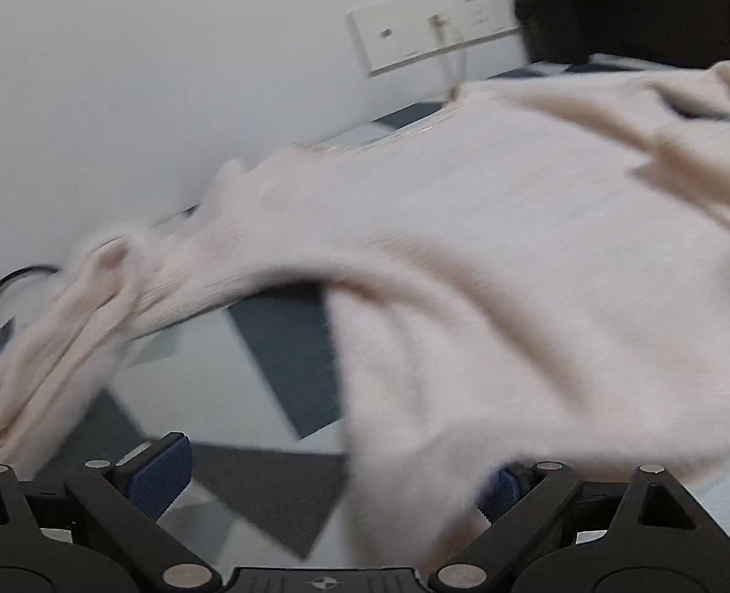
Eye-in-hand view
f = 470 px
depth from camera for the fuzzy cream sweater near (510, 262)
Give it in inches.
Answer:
around 10.2 in
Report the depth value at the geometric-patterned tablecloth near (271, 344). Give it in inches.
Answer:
around 10.9 in
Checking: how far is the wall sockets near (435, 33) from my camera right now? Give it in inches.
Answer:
around 23.5 in
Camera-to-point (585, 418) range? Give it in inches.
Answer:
around 6.7 in
